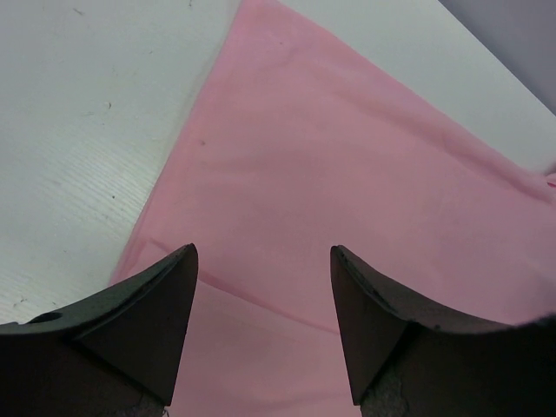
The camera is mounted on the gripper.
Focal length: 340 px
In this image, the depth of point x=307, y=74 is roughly 0.310 m.
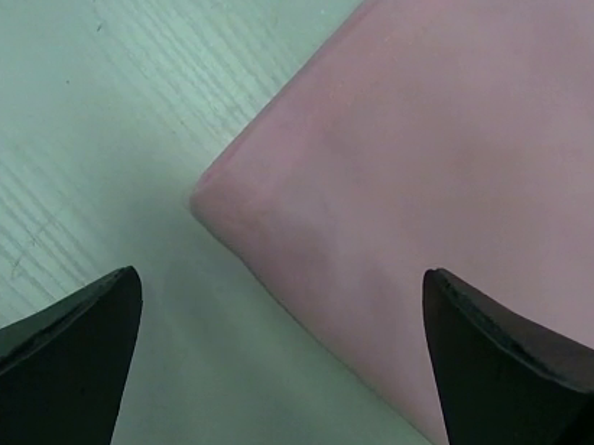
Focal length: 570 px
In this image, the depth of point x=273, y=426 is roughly 0.183 m.
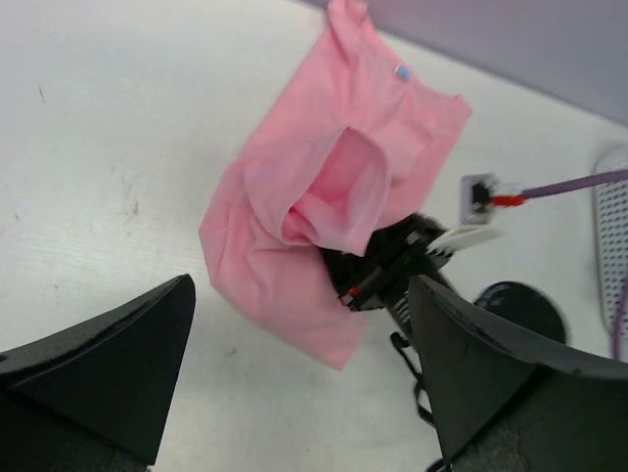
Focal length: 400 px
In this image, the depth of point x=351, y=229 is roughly 0.313 m.
